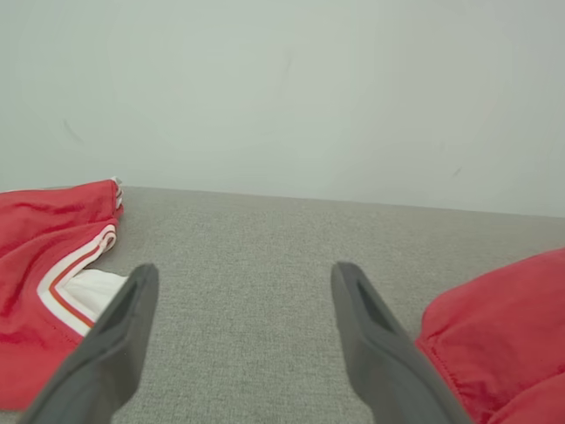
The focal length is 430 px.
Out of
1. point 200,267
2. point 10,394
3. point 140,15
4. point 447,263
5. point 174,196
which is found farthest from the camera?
point 140,15

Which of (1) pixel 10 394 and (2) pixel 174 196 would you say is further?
(2) pixel 174 196

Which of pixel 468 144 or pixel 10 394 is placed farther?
pixel 468 144

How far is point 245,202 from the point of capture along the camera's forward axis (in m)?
0.47

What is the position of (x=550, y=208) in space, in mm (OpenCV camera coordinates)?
(423, -2, 709)

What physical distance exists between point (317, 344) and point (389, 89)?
1.547ft

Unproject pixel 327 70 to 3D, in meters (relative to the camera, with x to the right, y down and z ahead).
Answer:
(0.062, -0.196, 0.629)

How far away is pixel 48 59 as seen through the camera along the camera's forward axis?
23.97 inches

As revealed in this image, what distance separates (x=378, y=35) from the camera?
24.25 inches

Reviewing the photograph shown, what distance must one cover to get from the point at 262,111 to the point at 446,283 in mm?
399

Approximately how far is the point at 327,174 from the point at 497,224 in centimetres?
27.3

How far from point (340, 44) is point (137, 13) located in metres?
0.28

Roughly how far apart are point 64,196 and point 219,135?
34.0cm

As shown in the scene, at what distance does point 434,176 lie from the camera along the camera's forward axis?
68.9cm

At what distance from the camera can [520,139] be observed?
0.67 metres

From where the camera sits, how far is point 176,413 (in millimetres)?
213

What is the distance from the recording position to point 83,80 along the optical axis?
2.039 feet

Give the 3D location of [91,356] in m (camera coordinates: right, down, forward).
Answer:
(-0.035, 0.027, 0.073)

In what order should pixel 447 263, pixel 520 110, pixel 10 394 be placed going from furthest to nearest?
1. pixel 520 110
2. pixel 447 263
3. pixel 10 394

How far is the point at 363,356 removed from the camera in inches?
3.35

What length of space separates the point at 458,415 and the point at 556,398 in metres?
0.16

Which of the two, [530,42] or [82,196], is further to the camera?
[530,42]

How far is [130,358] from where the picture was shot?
80 mm
